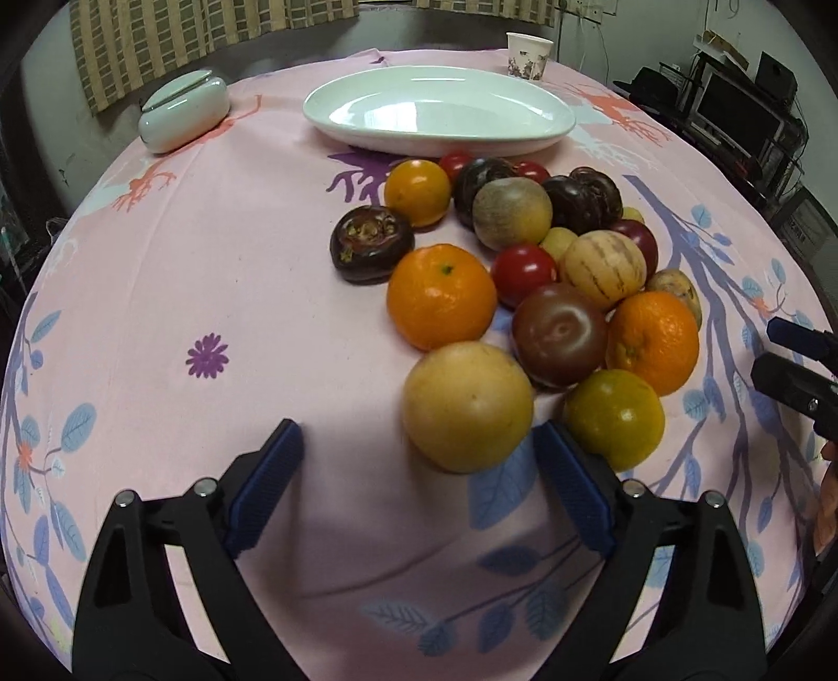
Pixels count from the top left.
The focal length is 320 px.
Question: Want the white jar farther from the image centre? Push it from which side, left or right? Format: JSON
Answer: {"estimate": "right"}

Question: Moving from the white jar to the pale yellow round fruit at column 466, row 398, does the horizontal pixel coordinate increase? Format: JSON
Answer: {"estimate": "yes"}

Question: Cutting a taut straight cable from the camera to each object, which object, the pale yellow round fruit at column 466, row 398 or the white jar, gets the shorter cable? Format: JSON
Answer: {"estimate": "the pale yellow round fruit"}

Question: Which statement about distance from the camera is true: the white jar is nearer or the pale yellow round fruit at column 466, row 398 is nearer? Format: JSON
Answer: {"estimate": "the pale yellow round fruit is nearer"}

